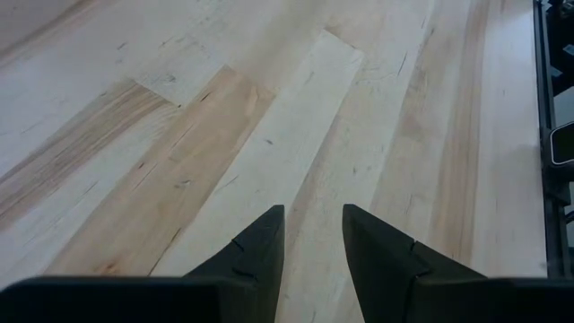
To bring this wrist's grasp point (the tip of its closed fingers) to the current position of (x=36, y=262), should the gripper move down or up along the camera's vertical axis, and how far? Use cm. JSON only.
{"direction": "down", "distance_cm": 2.5}

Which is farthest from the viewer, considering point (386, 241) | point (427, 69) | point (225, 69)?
point (427, 69)

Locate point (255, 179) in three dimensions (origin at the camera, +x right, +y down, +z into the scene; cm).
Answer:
(-2.1, 0.9, 17.5)

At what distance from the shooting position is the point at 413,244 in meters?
0.073

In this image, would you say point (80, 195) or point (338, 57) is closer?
point (80, 195)

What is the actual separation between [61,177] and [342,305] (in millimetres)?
162

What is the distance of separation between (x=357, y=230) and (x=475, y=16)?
0.379 m

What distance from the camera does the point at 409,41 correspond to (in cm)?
28.2

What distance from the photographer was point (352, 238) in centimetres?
9.6

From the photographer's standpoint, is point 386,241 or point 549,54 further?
point 549,54

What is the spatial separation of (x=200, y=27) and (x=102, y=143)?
112 millimetres

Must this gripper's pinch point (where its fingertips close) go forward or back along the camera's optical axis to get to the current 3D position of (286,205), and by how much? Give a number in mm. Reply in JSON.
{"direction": "forward", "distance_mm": 64}

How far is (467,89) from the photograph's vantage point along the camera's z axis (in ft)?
0.905

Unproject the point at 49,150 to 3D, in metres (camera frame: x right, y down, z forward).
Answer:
(-0.125, -0.007, 0.150)

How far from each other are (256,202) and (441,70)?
0.227 meters

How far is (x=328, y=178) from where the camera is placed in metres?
0.190

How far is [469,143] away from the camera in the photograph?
0.244 meters

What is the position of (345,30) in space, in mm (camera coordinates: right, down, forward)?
(51, -122, 262)

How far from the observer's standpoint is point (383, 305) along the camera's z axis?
0.241 ft

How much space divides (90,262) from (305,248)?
107mm

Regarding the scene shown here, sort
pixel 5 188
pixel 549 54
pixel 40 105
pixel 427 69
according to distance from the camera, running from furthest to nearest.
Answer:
pixel 549 54 > pixel 427 69 > pixel 40 105 > pixel 5 188

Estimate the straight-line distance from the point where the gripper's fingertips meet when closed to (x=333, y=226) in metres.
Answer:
0.072

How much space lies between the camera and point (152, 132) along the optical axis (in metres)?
0.170

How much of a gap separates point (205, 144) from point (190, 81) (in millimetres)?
49

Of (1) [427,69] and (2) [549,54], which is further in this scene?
(2) [549,54]

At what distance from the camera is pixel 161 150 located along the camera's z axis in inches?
6.58

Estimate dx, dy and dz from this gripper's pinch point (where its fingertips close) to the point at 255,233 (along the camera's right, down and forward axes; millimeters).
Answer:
(-19, 0, -31)
